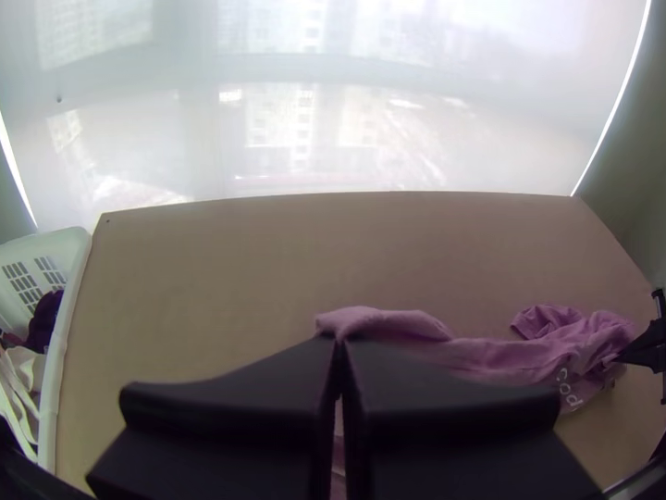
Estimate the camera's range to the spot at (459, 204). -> Roughly 23.8 inches
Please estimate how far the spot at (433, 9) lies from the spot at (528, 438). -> Roughly 30.2 inches
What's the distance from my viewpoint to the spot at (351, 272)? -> Roughly 17.7 inches
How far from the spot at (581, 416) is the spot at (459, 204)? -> Roughly 17.9 inches
